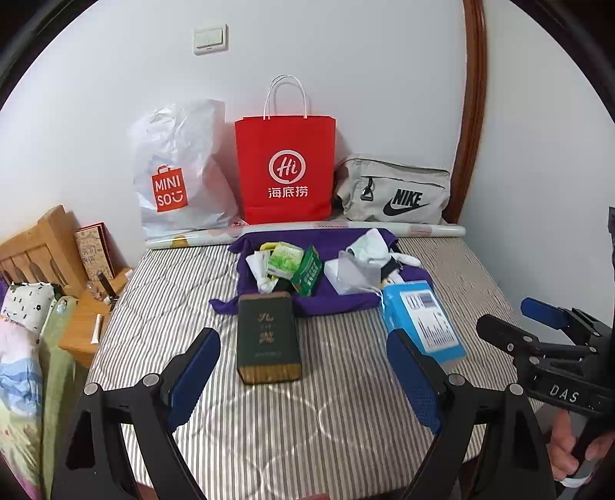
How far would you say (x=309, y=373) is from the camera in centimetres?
31.4

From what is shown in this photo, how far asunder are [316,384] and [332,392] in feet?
0.081

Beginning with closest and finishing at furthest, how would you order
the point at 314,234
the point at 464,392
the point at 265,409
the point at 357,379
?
1. the point at 464,392
2. the point at 265,409
3. the point at 357,379
4. the point at 314,234

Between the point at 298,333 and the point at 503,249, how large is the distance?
67.4cm

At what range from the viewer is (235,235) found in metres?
0.520

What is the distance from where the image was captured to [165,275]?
45.6 cm

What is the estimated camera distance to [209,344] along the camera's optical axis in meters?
0.101

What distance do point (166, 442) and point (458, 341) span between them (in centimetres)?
36.4

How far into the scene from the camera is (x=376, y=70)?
1.508ft

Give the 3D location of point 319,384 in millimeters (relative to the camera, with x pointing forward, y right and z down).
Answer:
(300, 22, 163)

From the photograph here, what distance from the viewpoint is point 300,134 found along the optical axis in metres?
0.469

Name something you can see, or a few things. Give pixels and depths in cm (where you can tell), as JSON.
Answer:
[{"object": "wooden nightstand", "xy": [85, 323]}, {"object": "dark green box", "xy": [268, 342], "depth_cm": 28.1}, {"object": "white mask", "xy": [352, 275], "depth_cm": 41.8}, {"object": "red paper bag", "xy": [285, 169], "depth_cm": 51.7}, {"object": "purple towel", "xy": [338, 300], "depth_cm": 37.8}, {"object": "white MINISO bag", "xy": [177, 181], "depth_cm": 43.5}]

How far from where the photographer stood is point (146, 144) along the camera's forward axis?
39.1cm

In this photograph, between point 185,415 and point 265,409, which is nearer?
point 185,415

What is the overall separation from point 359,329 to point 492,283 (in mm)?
410

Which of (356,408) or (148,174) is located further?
(148,174)

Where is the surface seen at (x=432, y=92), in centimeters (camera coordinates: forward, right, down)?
(49.9, 40.0, -54.1)

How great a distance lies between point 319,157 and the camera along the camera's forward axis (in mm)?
508
